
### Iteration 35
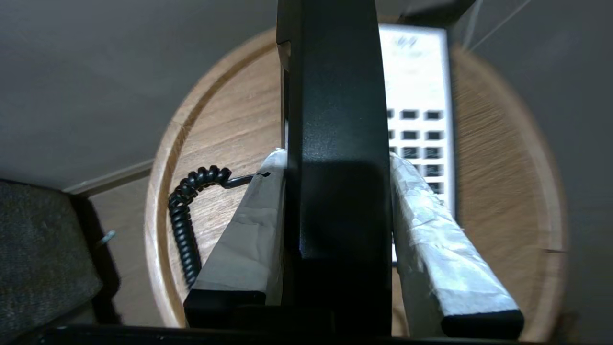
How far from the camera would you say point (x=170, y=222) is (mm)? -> 265 mm
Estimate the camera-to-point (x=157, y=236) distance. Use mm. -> 258 mm
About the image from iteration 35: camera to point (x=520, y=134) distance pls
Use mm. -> 307 mm

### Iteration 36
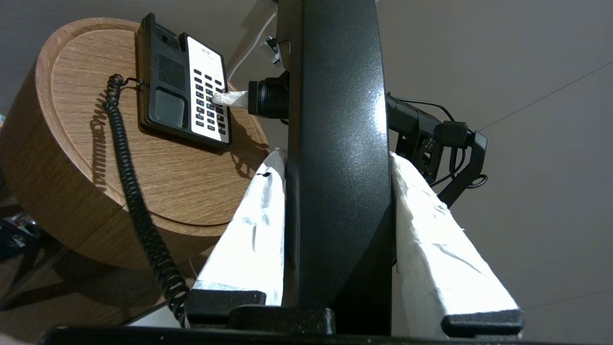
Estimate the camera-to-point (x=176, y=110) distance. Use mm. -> 480 mm
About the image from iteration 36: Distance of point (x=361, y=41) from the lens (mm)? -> 118 mm
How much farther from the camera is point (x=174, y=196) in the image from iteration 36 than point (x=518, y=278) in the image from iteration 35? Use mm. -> 159 mm
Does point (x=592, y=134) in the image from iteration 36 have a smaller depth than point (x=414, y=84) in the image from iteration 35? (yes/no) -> No
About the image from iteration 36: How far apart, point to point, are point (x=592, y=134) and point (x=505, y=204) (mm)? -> 240 mm
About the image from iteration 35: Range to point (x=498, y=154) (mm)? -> 305 mm
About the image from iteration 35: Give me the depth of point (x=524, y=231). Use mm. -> 294 mm
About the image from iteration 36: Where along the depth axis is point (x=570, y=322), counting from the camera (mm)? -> 787 mm
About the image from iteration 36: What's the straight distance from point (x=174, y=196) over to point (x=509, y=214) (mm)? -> 811 mm
